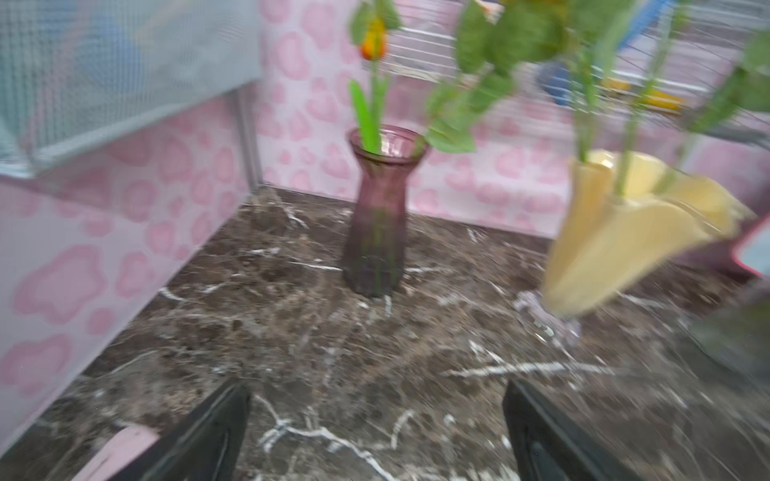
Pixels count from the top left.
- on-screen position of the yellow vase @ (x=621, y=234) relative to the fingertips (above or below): above
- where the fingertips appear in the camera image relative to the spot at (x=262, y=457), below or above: above
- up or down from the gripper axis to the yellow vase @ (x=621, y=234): down
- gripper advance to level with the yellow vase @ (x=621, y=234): 17.7 centimeters
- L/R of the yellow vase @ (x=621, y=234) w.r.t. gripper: right
